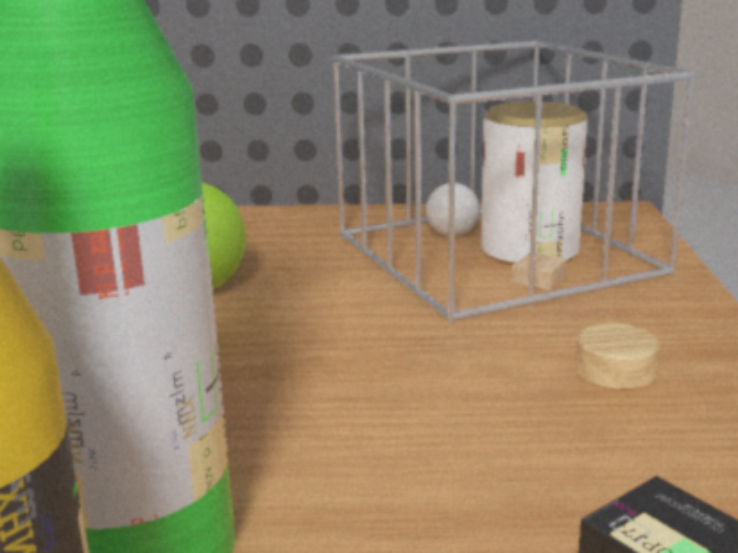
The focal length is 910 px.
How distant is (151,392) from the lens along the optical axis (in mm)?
315

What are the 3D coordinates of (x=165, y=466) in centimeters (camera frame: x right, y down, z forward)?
(-7.2, 6.7, 32.7)

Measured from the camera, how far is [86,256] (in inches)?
11.46

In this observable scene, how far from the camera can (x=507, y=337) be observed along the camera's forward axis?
21.81 inches

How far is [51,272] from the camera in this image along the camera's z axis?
29.2 cm

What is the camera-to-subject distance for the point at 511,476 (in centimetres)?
41.7

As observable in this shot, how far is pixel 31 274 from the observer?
0.294m

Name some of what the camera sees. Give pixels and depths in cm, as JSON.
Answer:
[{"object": "cylinder", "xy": [617, 357], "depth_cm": 48.1}, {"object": "block", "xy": [543, 274], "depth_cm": 61.8}, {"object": "can", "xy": [516, 179], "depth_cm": 63.7}, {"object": "ball", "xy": [463, 210], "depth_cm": 70.5}]

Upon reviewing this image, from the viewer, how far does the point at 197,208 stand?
1.044ft

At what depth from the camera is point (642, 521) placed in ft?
1.039

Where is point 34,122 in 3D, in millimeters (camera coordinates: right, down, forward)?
(-99, -46, 274)
